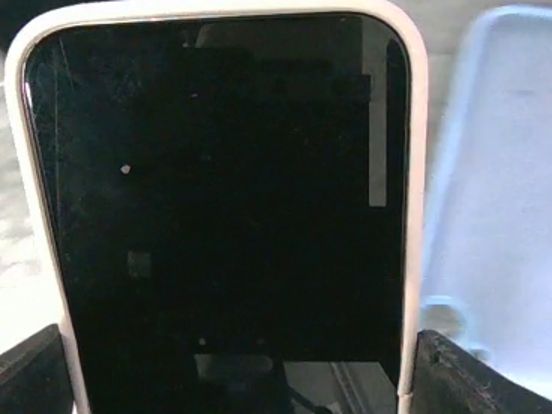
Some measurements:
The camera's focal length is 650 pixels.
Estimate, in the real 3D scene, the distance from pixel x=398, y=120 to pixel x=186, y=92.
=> 3.8 centimeters.
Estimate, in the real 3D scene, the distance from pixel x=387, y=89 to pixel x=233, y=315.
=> 5.3 centimeters.
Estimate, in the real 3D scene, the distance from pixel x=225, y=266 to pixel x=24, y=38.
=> 5.4 centimeters.
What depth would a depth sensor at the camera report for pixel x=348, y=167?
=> 12.0 centimeters.
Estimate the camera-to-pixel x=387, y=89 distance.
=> 11.5 centimeters.
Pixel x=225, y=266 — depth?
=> 12.6 centimeters.
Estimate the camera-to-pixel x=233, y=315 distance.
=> 13.0 centimeters.
